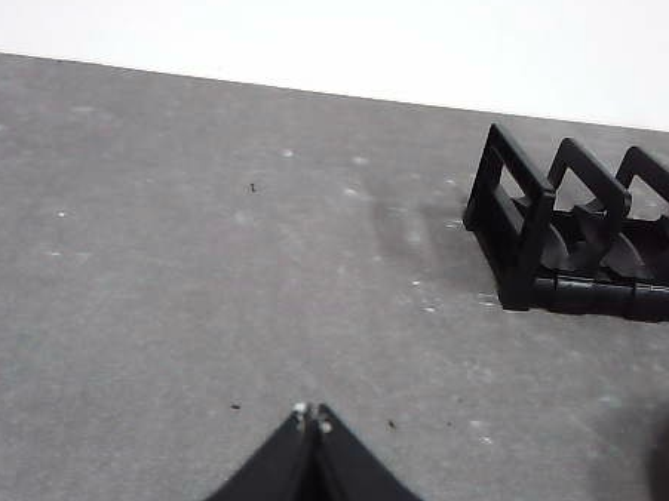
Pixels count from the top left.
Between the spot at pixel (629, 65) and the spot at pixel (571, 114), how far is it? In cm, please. ~7.7 centimeters
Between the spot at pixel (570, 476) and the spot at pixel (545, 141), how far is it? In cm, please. ~49.7 centimeters
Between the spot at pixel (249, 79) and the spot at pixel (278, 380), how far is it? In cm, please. ~51.1 centimeters
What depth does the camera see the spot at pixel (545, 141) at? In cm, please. 73.0 centimeters.
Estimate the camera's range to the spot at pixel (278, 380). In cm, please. Depth: 32.3 centimeters.
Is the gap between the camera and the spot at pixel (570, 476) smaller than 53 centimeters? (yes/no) Yes
